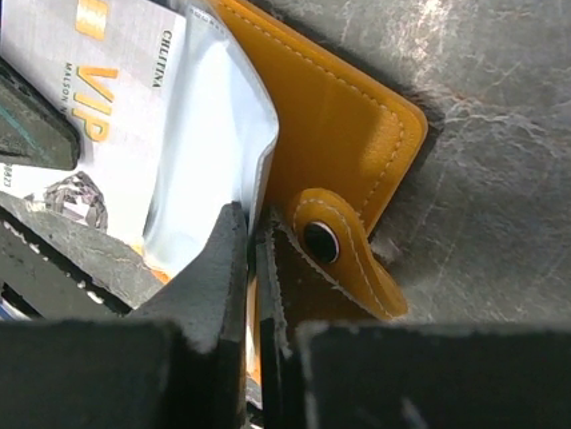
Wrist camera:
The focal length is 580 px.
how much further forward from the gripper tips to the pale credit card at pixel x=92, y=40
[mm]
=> 39 millimetres.
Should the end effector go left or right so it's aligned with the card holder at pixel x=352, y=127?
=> Right.
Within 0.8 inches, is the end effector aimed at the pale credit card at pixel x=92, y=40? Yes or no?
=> No.
